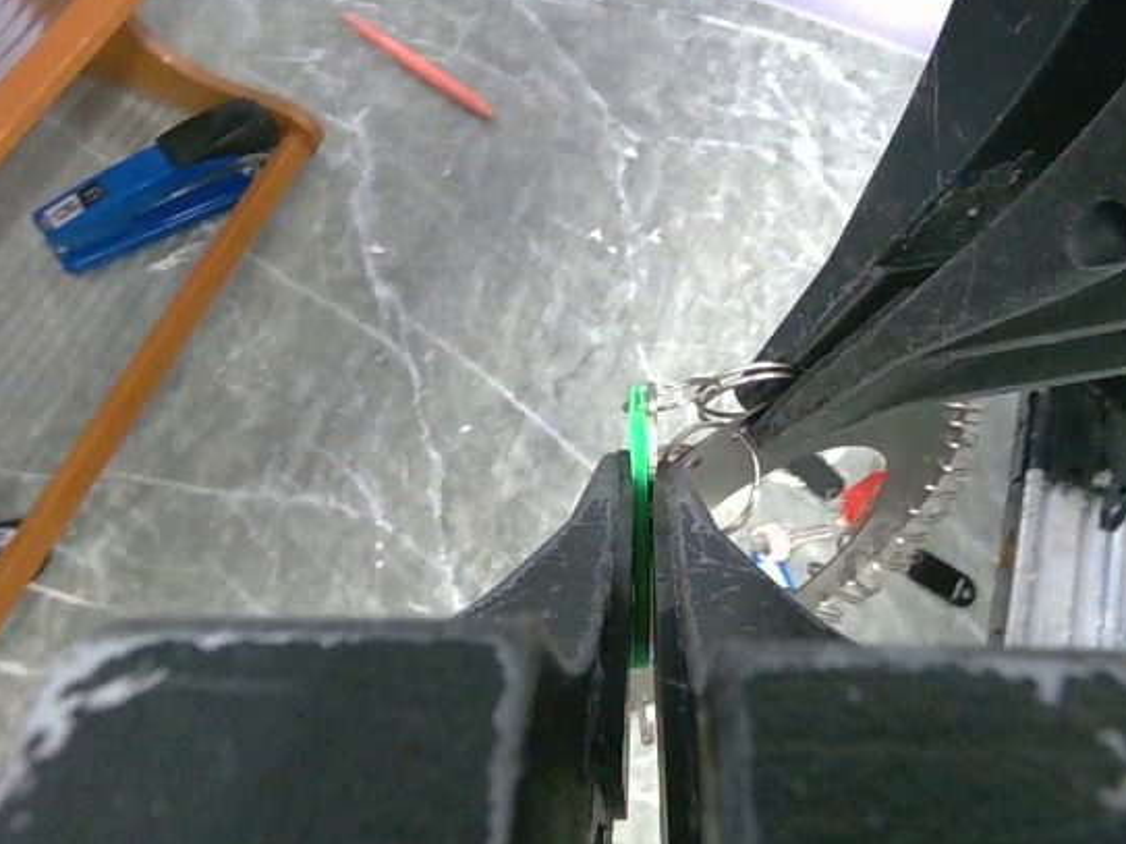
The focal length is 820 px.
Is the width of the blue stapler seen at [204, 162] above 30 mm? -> yes
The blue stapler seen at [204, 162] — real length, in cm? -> 15.1 cm
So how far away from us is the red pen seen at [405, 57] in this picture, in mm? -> 603 mm
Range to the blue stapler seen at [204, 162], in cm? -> 49.7 cm
